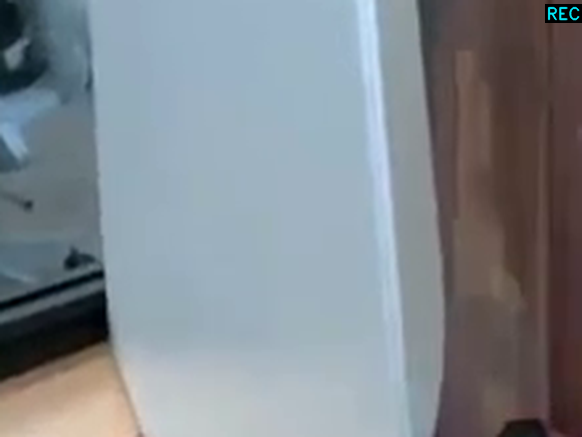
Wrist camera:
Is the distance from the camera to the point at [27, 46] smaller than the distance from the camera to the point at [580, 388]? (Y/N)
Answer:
N.
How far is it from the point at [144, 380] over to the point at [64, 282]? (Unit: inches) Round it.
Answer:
3 inches.
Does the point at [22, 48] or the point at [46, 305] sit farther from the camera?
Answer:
The point at [22, 48].
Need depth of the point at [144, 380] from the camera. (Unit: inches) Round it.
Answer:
11 inches.
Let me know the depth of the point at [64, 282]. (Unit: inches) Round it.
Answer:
13 inches.
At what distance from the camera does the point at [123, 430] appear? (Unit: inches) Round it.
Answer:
11 inches.
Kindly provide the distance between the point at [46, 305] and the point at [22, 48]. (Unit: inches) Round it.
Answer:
57 inches.
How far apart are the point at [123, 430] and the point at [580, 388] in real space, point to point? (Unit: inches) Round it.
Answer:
8 inches.
